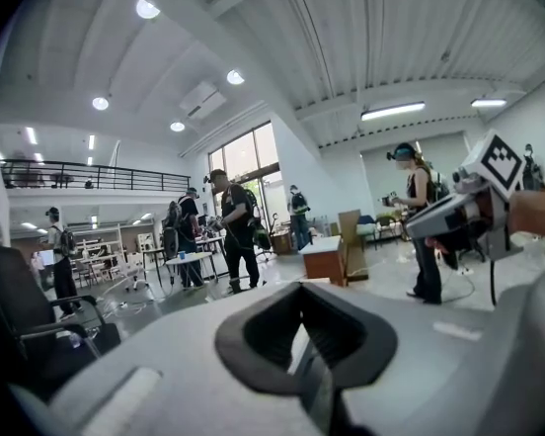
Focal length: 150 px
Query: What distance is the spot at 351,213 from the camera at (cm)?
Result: About 365.2cm
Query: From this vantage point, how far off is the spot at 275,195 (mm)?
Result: About 5131mm
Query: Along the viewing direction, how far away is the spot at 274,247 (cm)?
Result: About 398.6cm
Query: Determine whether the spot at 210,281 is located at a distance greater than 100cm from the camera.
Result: Yes
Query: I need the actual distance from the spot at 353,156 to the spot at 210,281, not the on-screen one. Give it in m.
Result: About 4.450m
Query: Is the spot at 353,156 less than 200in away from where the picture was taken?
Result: Yes
